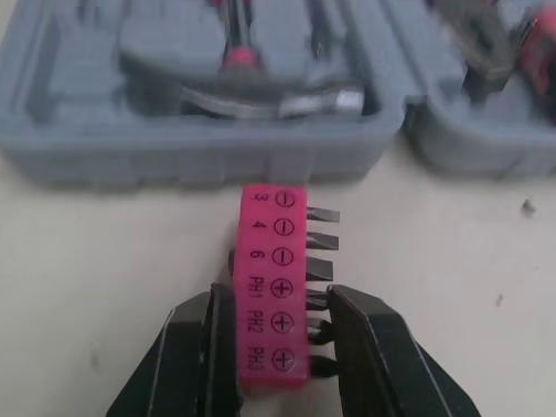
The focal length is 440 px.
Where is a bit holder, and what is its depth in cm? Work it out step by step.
Location: (273, 278)
Edges: (282, 388), (287, 186)
Span in the image = √((287 − 282)² + (388 − 186)²) = 202 px
Real span ≈ 4.7 cm
Distance = focal length × real span ÷ span in the image = 440 × 4.7 ÷ 202 = 10.2 cm
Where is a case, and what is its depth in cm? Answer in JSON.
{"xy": [174, 159], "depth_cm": 11.7}
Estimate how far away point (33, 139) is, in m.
0.110
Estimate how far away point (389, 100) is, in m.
0.125
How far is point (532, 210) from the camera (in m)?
0.133
